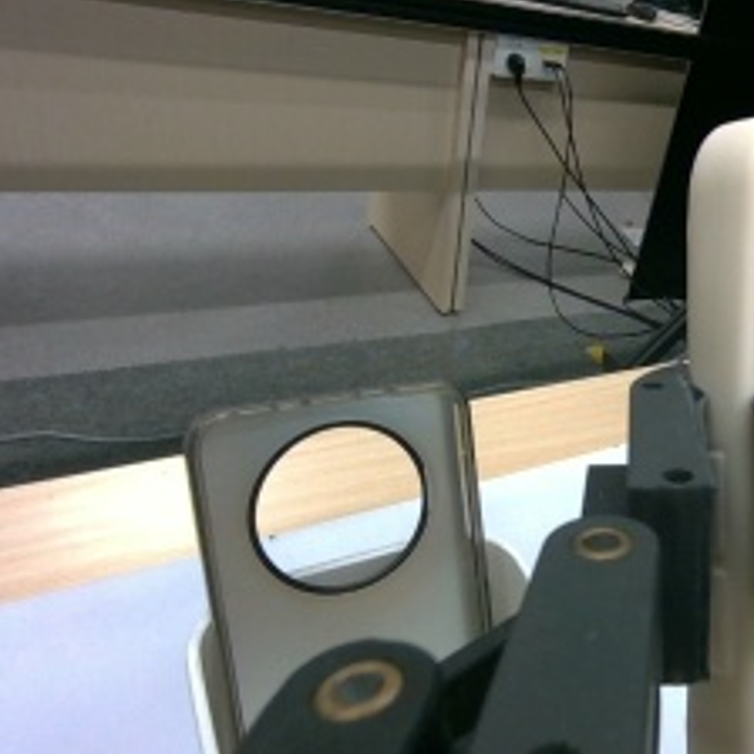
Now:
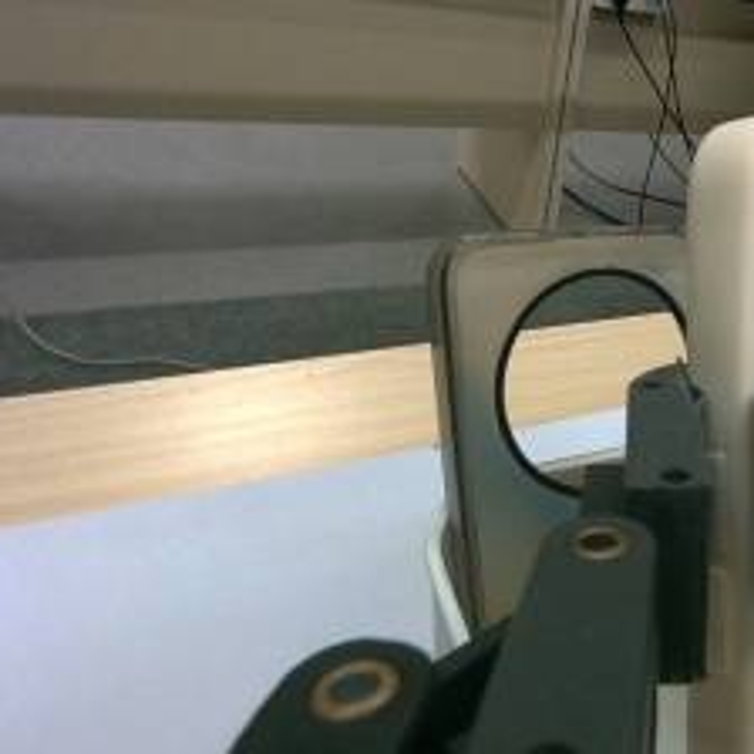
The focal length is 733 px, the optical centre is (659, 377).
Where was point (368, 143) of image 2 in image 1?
[277, 202]
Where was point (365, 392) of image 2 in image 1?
hidden
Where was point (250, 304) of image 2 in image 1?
[151, 372]
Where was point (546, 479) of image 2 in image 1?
[303, 585]
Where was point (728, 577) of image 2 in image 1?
moved
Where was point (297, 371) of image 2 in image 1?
[154, 470]
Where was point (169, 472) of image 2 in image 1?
[20, 576]
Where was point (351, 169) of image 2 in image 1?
[259, 230]
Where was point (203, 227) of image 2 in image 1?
[101, 293]
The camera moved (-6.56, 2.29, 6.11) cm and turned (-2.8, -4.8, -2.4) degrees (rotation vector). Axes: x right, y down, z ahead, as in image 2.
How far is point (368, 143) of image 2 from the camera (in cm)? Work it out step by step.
Match in image 1: (277, 202)
Lens distortion: small
Without the rotation = (277, 202) rotated by (2.8, 4.8, 2.4) degrees = (356, 157)
Disparity in y = 157 − 143 = 14 px
Pixels from centre = 157 − 377 = -220 px
Depth = (focal length × move down − pixels from centre × move ahead) ÷ disparity = (733 × 2.29 − (-220) × 6.11) ÷ 14 = (1678.57 − (-1344.2)) ÷ 14 = 3022.77 ÷ 14 = 215.9 cm
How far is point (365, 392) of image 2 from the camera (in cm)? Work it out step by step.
Match in image 1: hidden, so can't triangulate
Estimated depth ≈ 35.4 cm
